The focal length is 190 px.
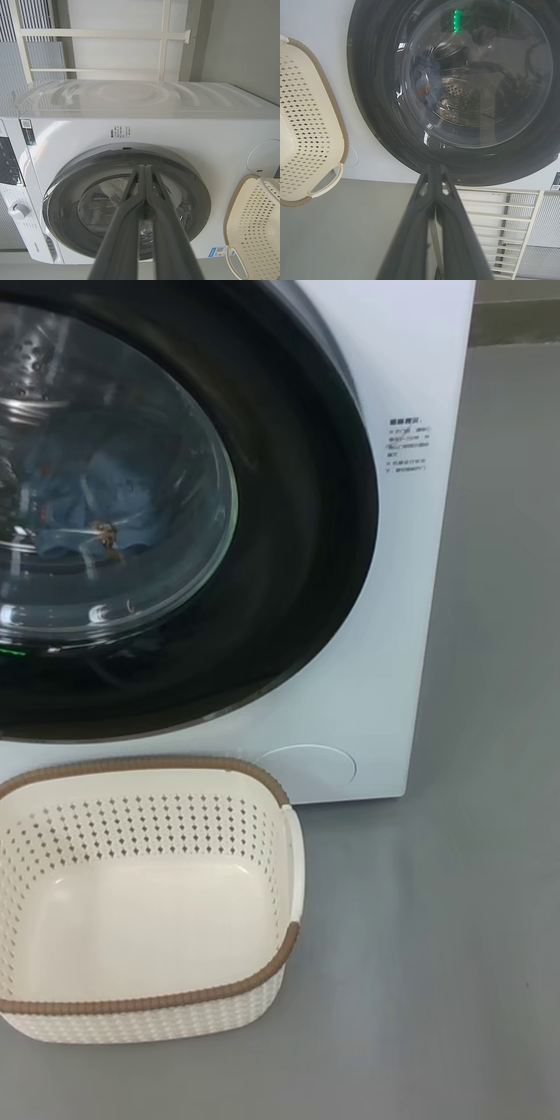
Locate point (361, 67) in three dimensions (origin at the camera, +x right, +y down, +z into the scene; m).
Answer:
(-0.107, -0.135, 0.361)

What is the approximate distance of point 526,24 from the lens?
29.6 cm

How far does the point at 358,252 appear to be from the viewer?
775 mm

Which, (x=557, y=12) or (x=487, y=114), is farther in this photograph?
(x=487, y=114)

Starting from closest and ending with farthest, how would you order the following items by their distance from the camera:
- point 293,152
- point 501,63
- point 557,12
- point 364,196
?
point 557,12, point 501,63, point 293,152, point 364,196

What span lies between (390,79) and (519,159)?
1.037ft

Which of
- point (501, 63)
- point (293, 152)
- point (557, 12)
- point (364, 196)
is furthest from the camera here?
point (364, 196)

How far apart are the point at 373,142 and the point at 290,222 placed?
281 millimetres

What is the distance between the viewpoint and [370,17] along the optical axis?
0.313m

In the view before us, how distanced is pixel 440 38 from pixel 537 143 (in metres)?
0.291

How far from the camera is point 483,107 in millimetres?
403

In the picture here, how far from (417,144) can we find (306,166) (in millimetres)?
269

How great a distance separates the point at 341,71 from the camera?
413 mm

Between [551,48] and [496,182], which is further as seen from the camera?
[496,182]

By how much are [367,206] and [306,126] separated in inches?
19.09

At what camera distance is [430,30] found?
13.77 inches

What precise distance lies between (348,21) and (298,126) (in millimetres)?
281

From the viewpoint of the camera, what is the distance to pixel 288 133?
1.596 ft

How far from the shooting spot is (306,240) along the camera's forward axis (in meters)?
0.540

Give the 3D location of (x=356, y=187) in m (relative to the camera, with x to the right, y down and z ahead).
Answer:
(-0.243, 0.184, 0.765)

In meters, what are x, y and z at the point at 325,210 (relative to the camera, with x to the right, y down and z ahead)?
(-0.286, 0.214, 0.609)

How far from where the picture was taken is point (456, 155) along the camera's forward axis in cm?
42.8

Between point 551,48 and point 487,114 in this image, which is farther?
point 487,114
